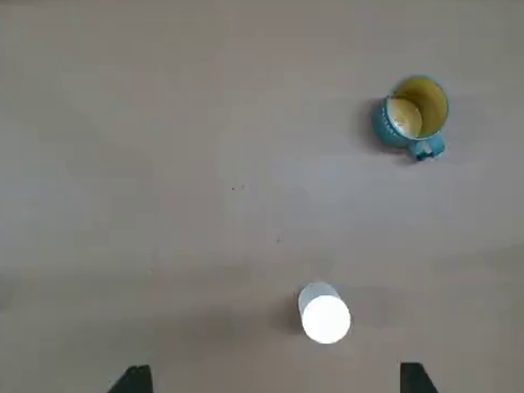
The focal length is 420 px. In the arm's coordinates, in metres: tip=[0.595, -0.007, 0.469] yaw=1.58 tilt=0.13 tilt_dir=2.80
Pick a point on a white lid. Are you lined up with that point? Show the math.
White lid: pixel (327, 319)
Where the gripper would land: (284, 259)
Offset right in the image: about 0.049 m
Offset up in the image: about -0.060 m
Image right, in the arm's axes = (cos(yaw), sin(yaw)) = (cos(1.58), sin(1.58)) = (-0.009, 1.000)
Image up, in the arm's axes = (-sin(yaw), cos(yaw)) = (-1.000, -0.009)
Move = offset right * image right + offset up * image up = 0.049 * (-0.009, 1.000) + (-0.060) * (-1.000, -0.009) = (0.060, 0.050) m
Goal = tip + move = (0.595, -0.007) + (0.060, 0.050) = (0.655, 0.043) m
Length of the move = sqrt(0.060^2 + 0.050^2) = 0.078 m
Lined up (within 0.02 m)? 0.078 >= 0.02, so no
